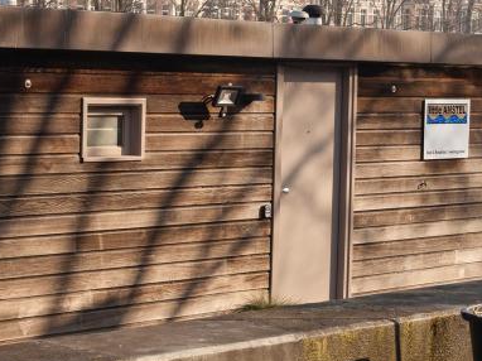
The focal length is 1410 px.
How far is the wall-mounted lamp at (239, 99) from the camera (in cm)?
930.5
